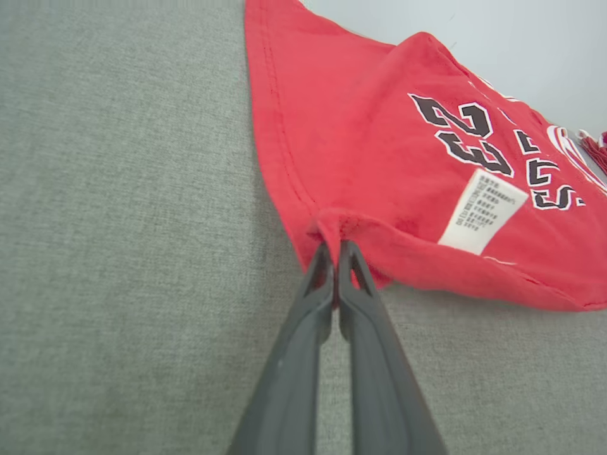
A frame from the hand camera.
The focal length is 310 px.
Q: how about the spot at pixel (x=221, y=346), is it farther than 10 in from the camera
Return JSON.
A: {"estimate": false}
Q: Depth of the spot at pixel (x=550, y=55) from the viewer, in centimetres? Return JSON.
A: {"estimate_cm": 51.1}
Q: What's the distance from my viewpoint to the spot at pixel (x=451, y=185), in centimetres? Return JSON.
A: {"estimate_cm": 17.9}
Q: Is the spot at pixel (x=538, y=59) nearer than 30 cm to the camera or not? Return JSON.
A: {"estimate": false}
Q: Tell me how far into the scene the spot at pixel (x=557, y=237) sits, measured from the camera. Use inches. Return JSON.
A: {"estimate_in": 7.8}
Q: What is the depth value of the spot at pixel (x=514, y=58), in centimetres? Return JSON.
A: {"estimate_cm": 51.6}
